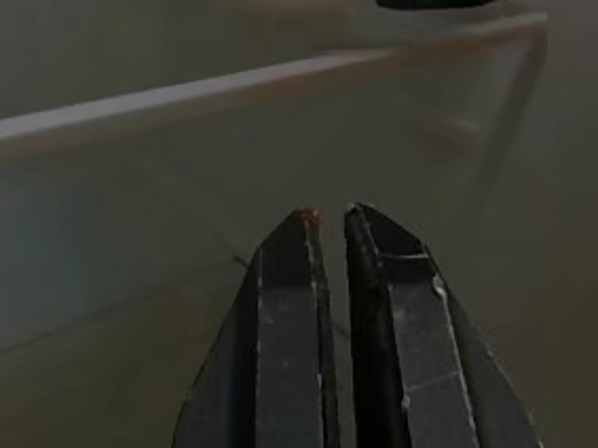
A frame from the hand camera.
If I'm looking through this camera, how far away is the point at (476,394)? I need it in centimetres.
8
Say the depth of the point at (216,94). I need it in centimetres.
22
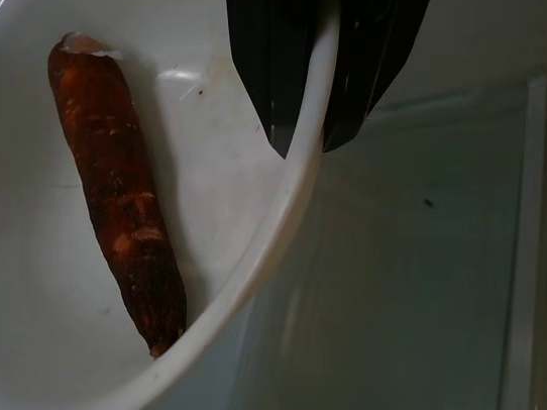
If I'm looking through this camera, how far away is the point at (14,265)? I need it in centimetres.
15
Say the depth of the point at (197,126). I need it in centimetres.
14
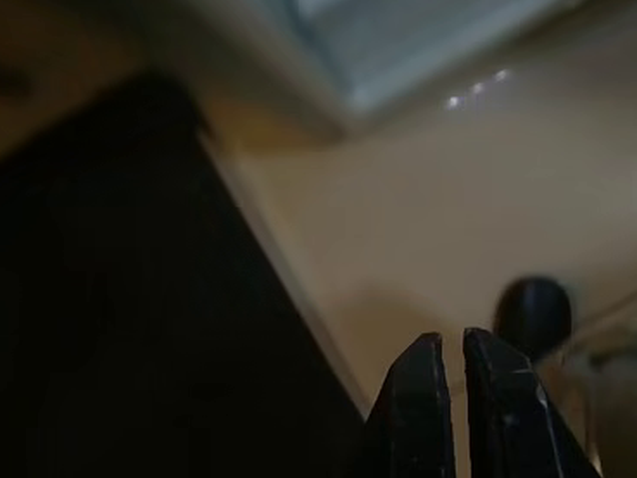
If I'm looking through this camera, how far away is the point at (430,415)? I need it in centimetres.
8
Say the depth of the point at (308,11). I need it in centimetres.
35
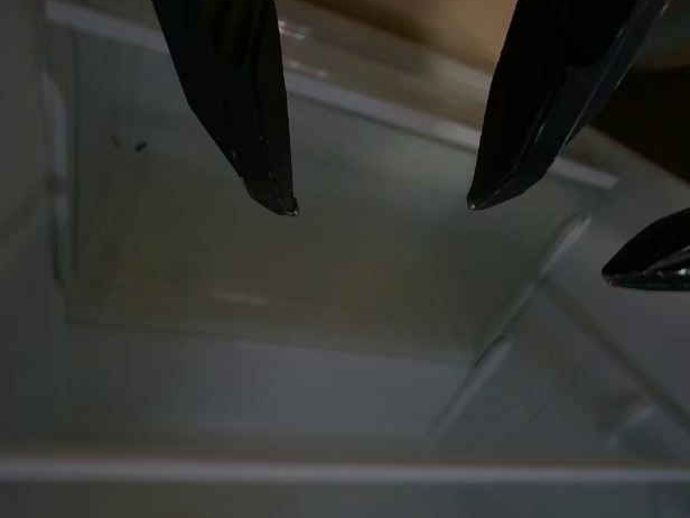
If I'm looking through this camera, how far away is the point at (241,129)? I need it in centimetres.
8
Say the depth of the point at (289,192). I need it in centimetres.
10
